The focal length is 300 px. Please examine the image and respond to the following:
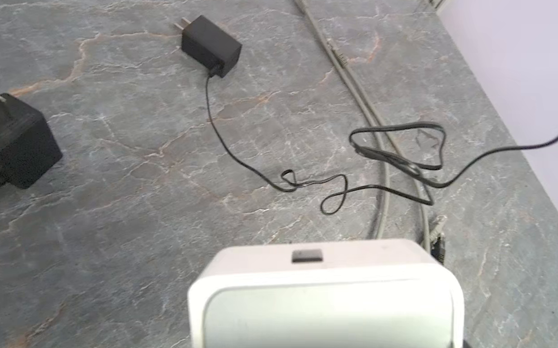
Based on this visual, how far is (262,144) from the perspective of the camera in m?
0.324

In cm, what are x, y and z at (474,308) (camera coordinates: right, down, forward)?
(22.7, 14.6, 31.6)

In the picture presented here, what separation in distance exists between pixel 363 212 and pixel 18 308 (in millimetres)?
281

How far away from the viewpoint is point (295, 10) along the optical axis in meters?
0.442

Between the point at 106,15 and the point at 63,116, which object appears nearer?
the point at 63,116

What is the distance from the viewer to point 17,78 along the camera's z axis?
279mm

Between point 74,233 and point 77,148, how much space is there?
0.065 metres

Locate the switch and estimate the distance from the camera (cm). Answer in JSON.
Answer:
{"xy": [327, 344], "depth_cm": 7.3}

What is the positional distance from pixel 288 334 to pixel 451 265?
0.336m

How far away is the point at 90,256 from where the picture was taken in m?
0.237

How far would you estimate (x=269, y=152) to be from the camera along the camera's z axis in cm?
32.2

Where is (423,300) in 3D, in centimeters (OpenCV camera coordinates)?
(3.7, 3.0, 7.1)

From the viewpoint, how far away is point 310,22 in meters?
0.438

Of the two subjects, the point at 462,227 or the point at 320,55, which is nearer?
the point at 462,227

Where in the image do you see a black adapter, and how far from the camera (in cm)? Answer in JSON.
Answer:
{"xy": [210, 46], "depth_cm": 32.4}

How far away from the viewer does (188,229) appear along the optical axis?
26.4 centimetres

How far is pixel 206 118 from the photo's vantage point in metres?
0.317

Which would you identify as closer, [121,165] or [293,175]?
[121,165]

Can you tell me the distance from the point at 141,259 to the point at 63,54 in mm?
186
